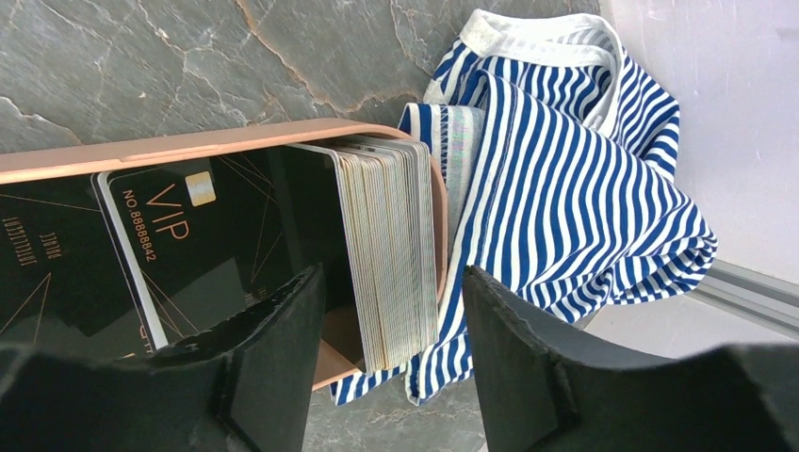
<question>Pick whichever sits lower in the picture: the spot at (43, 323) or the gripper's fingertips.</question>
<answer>The spot at (43, 323) is lower in the picture.</answer>
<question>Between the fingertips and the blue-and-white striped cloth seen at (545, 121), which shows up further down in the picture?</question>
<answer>The fingertips are further down in the picture.</answer>
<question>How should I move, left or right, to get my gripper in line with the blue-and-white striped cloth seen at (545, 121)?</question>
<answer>Right!</answer>
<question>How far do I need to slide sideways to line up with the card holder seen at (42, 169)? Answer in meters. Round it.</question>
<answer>Something like 0.09 m to the left.</answer>
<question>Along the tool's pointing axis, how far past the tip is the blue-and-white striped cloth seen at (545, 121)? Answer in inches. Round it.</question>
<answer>Looks like 3 in.</answer>
